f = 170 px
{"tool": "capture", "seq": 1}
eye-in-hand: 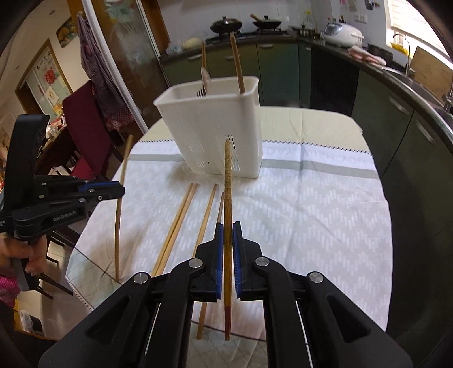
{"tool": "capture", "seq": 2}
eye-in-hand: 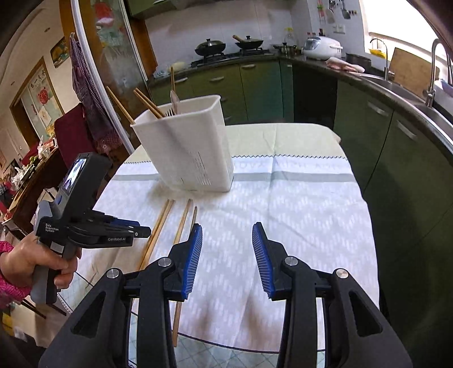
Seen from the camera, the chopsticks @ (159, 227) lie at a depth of 0.29 meters.
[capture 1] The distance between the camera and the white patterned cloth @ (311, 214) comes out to 0.23 meters.
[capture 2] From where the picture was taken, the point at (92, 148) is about 1.05 meters away.
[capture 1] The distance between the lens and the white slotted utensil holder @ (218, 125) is 0.22 meters.
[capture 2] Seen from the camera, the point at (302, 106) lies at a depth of 1.19 meters.
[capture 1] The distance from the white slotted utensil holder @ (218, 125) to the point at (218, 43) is 1.53 meters.
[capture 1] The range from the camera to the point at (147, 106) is 1.09 meters.
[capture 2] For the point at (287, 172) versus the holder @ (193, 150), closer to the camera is the holder @ (193, 150).
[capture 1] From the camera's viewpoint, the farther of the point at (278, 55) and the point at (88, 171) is the point at (278, 55).
